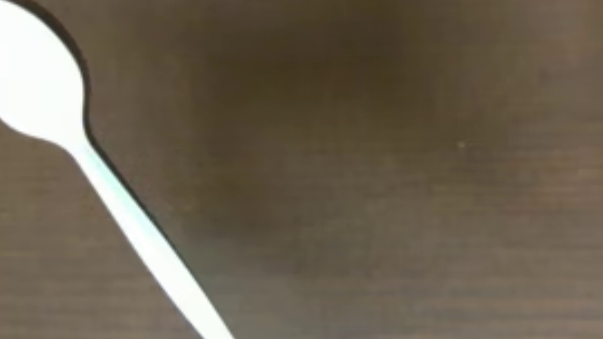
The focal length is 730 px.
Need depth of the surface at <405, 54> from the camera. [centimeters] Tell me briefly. Maybe 29.7 centimetres.
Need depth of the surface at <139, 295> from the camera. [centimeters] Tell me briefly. Maybe 28.2 centimetres.
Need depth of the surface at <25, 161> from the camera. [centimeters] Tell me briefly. Maybe 29.2 centimetres.
